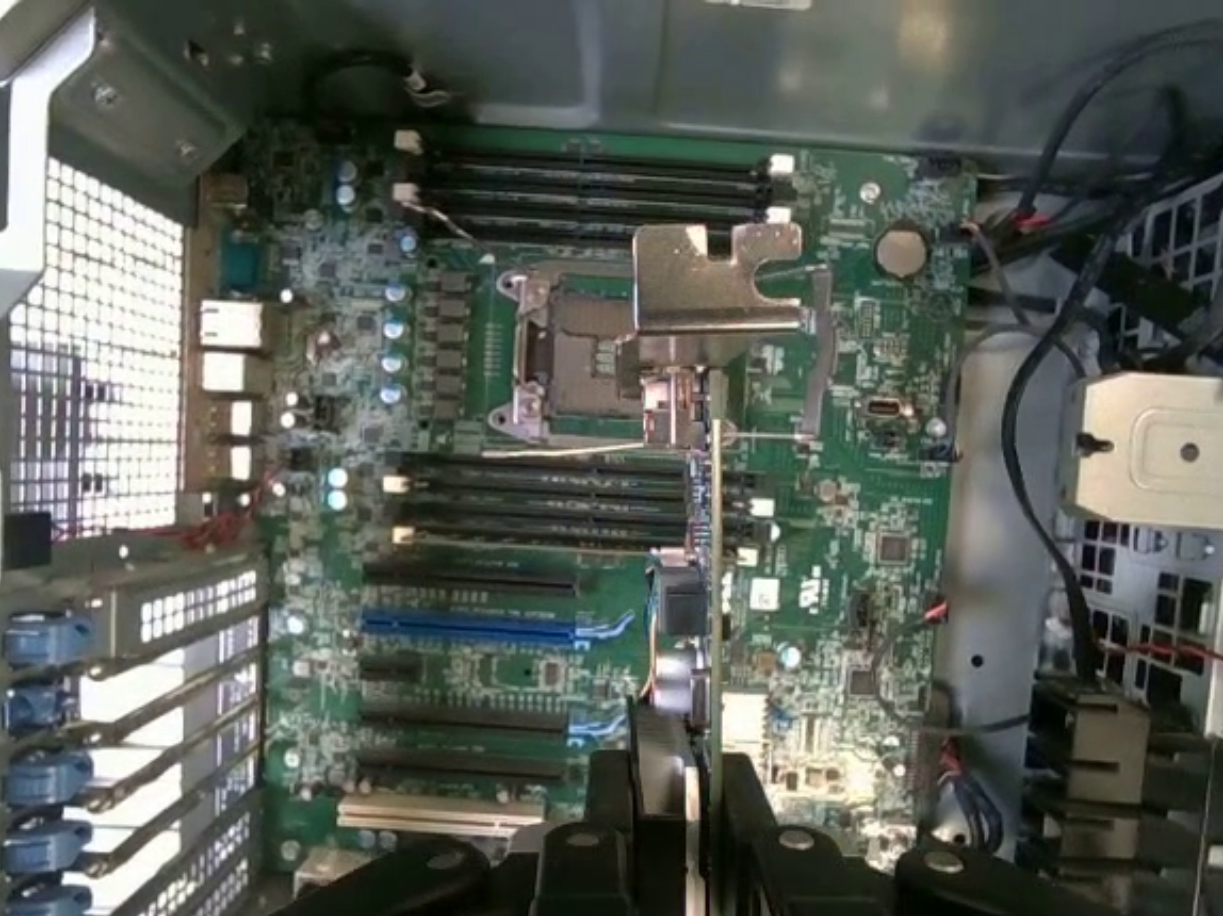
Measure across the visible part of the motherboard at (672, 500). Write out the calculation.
Physical span ≈ 28.8 cm
Endpoints: (249, 495), (947, 504)
Span in the image = √((947 − 249)² + (504 − 495)²) = 698 px
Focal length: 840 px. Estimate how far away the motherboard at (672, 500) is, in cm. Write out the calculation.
Depth = focal length × physical span / span in the image = 840 × 28.8 / 698 = 34.7 cm
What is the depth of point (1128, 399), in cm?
26.3
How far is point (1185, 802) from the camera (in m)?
0.278
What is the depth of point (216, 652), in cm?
31.4
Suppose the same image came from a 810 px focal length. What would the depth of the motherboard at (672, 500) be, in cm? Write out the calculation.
Depth = focal length × physical span / span in the image = 810 × 28.8 / 698 = 33.4 cm
